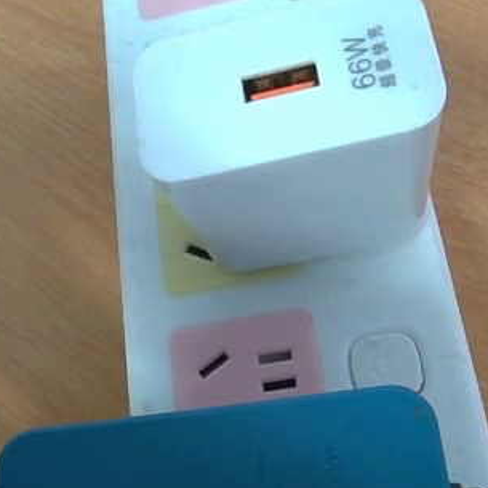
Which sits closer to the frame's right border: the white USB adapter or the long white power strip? The long white power strip
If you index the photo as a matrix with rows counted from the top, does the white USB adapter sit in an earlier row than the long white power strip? Yes
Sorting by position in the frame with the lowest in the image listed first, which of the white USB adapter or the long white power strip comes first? The long white power strip
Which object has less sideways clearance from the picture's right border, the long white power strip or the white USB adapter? The long white power strip
